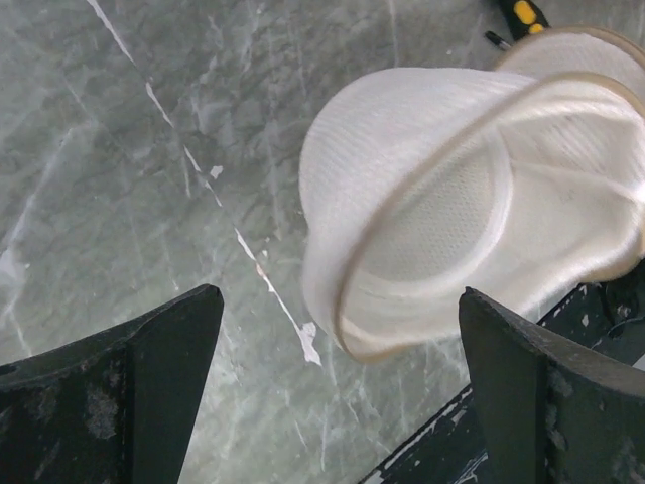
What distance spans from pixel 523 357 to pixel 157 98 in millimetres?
249

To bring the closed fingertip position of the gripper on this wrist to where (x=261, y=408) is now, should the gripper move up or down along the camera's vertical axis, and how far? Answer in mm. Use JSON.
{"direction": "down", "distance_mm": 96}

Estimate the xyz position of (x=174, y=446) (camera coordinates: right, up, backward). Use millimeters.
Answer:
(-38, -54, -116)

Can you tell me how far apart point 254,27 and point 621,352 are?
1.522 ft

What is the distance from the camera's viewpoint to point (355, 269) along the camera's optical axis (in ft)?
0.59

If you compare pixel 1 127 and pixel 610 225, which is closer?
pixel 610 225

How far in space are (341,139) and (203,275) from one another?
126 millimetres

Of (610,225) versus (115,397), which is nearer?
(115,397)

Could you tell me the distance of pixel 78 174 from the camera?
0.828 feet

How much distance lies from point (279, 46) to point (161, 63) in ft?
0.24

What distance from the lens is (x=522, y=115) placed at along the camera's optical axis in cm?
20.1

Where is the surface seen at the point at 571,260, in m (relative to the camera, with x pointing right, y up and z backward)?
(0.132, -0.010, -0.219)

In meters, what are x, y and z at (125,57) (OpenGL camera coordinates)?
(-0.112, 0.105, -0.256)

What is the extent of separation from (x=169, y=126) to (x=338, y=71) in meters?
0.12

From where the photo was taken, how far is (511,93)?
0.19 metres

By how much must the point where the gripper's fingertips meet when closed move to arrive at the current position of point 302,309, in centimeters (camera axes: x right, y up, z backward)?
(-1.9, -2.8, -15.7)

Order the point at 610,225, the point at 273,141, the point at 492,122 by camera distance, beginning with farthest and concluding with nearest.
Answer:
the point at 273,141 → the point at 610,225 → the point at 492,122

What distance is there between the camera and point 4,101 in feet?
0.78

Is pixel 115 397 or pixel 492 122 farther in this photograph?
pixel 492 122

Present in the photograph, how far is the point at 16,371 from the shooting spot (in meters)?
0.08

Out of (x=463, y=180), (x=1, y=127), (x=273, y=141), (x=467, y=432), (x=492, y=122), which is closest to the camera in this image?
(x=492, y=122)

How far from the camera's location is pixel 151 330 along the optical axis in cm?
10.4

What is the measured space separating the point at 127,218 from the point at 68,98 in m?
0.07

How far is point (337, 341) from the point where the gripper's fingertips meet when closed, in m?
0.06

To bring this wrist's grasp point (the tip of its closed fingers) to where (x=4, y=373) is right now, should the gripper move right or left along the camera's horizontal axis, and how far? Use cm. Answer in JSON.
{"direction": "left", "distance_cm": 6.2}

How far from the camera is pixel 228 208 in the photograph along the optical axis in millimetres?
283

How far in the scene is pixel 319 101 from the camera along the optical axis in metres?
0.30
